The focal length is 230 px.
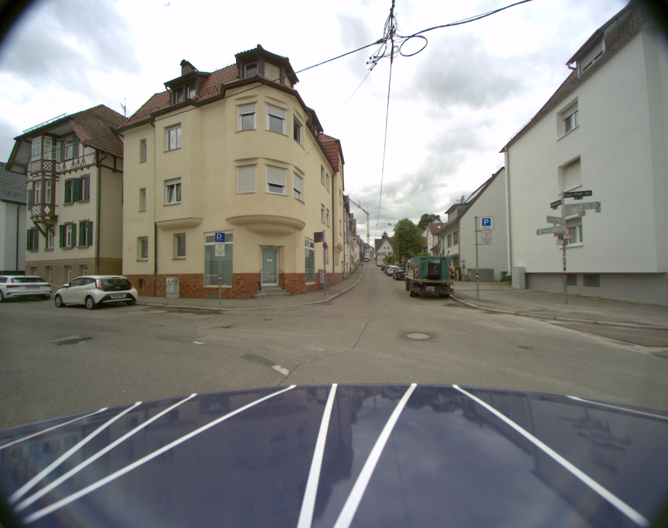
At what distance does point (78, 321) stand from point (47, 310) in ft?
15.8

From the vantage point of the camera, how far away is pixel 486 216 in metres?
23.7

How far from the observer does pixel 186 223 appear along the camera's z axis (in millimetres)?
12469

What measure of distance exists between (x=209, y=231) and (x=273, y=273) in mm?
3998

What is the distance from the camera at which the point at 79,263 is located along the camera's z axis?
645 inches

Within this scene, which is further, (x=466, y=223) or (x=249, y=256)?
(x=466, y=223)

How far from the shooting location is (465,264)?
24.0 m

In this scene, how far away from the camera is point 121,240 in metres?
17.3

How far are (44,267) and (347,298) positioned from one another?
76.0 ft

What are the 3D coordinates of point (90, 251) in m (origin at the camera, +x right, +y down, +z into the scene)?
(-16.69, -1.03, 15.99)

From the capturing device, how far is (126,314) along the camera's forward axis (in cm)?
959

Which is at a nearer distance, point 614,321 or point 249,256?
point 614,321

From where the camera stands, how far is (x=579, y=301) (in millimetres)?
10576

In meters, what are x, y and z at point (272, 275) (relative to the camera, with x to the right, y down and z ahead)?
(-3.43, 0.47, 12.72)

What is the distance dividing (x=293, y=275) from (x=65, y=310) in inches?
415

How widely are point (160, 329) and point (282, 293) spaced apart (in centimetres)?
600

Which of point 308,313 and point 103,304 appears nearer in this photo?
point 308,313

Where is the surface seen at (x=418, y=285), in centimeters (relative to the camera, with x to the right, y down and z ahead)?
(412, 93, 1158)

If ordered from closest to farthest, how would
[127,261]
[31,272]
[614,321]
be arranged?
[614,321]
[127,261]
[31,272]

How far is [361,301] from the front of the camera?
13.3 m

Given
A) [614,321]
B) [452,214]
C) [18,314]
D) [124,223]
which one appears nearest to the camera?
[614,321]

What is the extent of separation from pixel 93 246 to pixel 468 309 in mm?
22977

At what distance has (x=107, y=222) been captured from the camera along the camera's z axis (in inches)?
650
